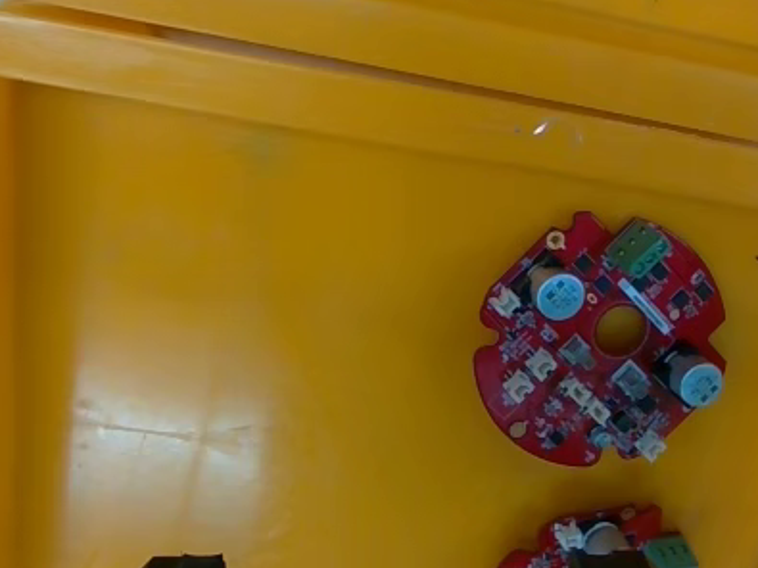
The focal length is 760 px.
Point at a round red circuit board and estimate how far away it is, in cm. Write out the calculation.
Pixel: (545, 375)
Edge pixels: (509, 437), (694, 252)
Apparent size = sqrt((694 - 509)**2 + (437 - 252)**2) = 262 px
Real size ~ 9.1 cm
Depth = focal length * real size / apparent size = 760 * 9.1 / 262 = 26.4 cm
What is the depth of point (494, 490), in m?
0.294
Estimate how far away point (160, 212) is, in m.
0.250
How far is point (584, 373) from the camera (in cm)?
26.3
